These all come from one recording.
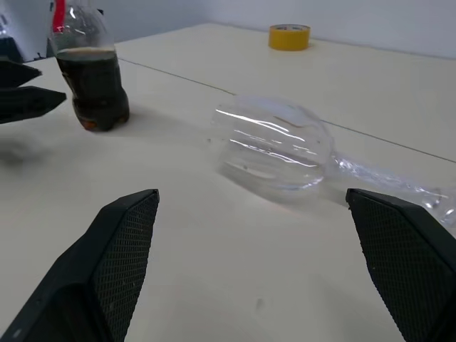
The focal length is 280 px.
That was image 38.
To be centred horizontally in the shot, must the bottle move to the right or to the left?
right
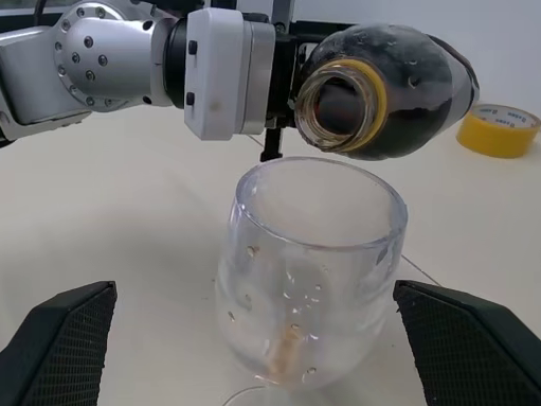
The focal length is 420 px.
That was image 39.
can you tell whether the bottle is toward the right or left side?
right
